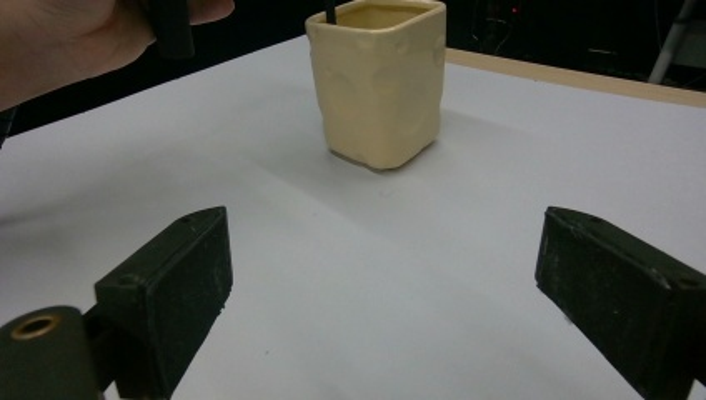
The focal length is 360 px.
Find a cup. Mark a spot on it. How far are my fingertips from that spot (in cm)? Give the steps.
Where the fingertips would meet: pixel (380, 220), depth ≈ 11.2 cm
Cup: pixel (378, 79), depth ≈ 23.9 cm
Forward = object depth − fingertip depth = 23.9 − 11.2 = 12.7 cm
Right of the fingertips ≈ 0.9 cm
Down from the fingertips ≈ -8.6 cm
Distance = √(forward² + right² + down²) = √(12.7² + 0.9² + (-8.6)²) = 15.4 cm
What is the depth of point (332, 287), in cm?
20.9
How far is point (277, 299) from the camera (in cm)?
20.7
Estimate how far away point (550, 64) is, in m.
1.685
